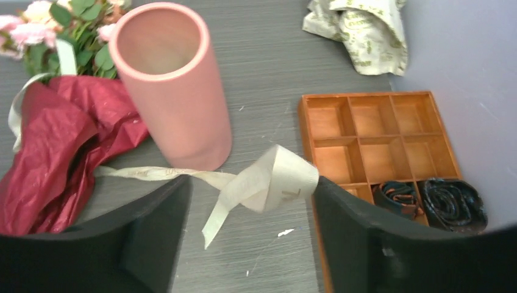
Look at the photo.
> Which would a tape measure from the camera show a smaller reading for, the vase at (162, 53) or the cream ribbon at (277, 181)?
The cream ribbon.
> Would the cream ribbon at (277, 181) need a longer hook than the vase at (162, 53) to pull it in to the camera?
No.
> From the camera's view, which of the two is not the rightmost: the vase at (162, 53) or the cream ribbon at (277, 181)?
The vase.
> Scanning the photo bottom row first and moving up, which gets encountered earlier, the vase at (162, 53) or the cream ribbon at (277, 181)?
The cream ribbon.
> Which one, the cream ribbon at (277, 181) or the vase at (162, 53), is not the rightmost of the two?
The vase.
